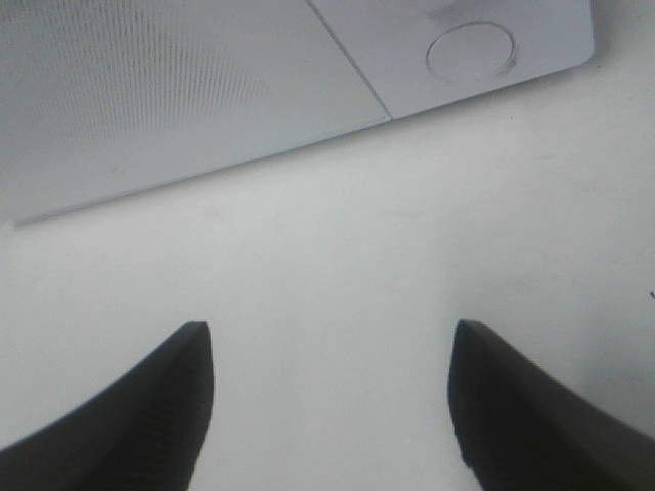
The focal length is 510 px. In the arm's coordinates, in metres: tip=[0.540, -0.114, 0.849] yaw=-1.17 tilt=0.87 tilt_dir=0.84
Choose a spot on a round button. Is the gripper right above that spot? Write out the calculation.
Round button: at (471, 52)
Going straight down, the gripper lands at: (441, 395)
Gap right in the picture ≈ 0.035 m
Gap up in the picture ≈ 0.133 m
Picture right, in the arm's axes = (cos(yaw), sin(yaw)) = (cos(-1.17), sin(-1.17)) = (0.390, -0.921)
Picture up, in the arm's axes = (-sin(yaw), cos(yaw)) = (0.921, 0.390)
Move = gap right · picture right + gap up · picture up = 0.035 · (0.390, -0.921) + 0.133 · (0.921, 0.390) = (0.136, 0.020) m
New position = tip + move = (0.540, -0.114) + (0.136, 0.020) = (0.676, -0.094) m
Distance to move = √(0.136² + 0.020²) = 0.137 m
Lined up (within 0.02 m)? 0.137 ≥ 0.02, so no
